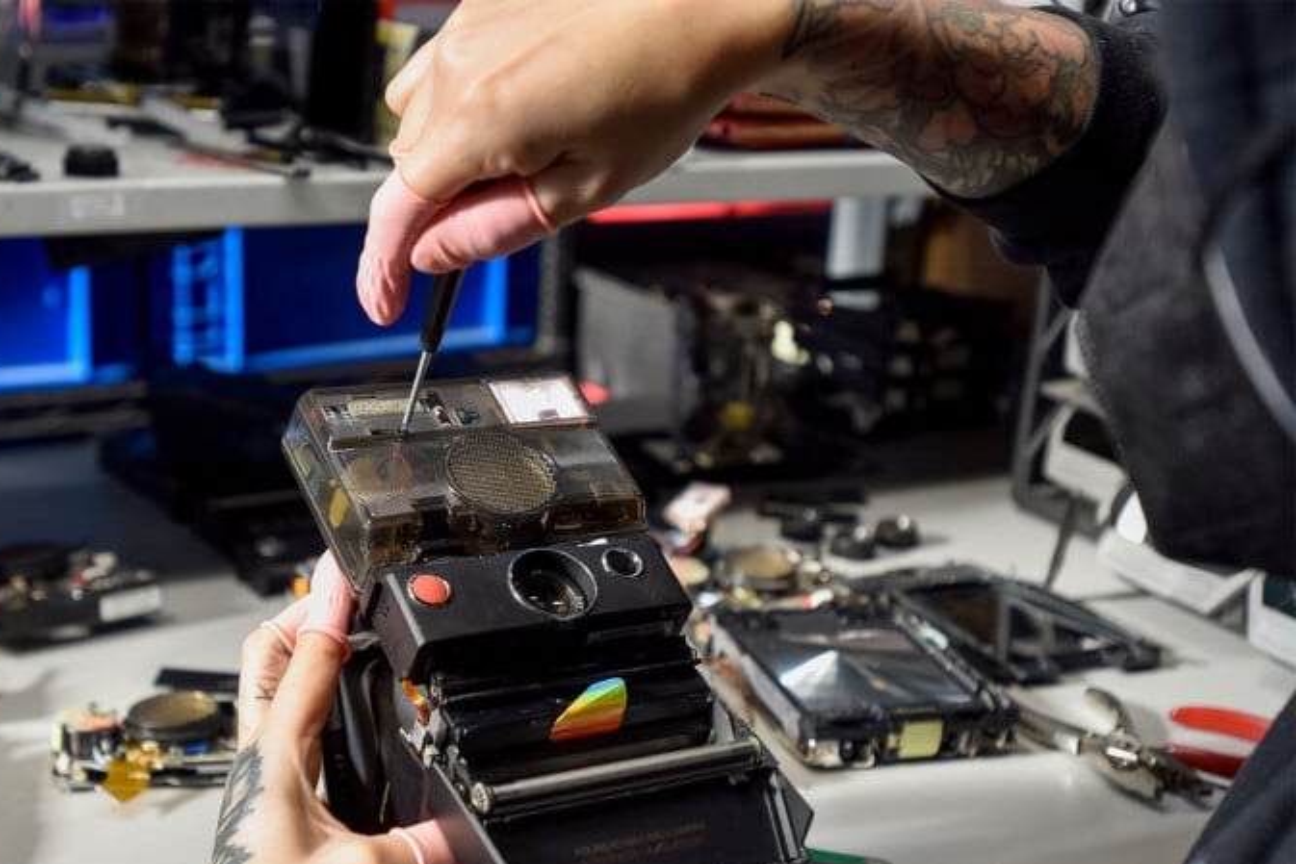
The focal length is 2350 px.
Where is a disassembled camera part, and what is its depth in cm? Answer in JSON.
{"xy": [455, 472], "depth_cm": 73.4}
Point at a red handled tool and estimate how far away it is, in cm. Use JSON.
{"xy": [1221, 728], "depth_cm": 92.3}
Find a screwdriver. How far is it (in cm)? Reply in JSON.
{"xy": [432, 335], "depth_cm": 73.1}
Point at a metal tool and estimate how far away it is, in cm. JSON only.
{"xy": [1115, 751], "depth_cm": 88.2}
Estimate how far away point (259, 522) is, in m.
1.065
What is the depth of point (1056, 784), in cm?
89.0
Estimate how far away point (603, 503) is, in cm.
74.1
